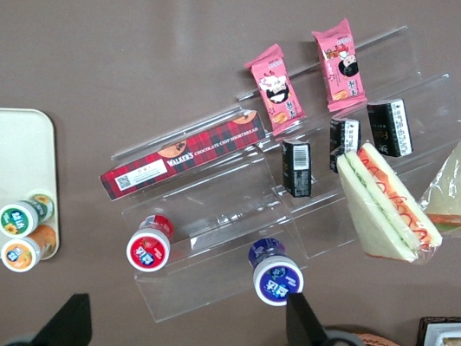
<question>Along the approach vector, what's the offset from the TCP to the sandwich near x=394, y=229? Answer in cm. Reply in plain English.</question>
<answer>About 20.5 centimeters.</answer>
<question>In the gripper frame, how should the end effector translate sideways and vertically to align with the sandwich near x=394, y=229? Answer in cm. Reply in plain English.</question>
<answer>It's 20.7 centimeters to the right and 2.5 centimeters down.</answer>
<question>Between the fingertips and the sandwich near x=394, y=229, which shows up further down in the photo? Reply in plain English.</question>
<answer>The fingertips are further down in the photo.</answer>
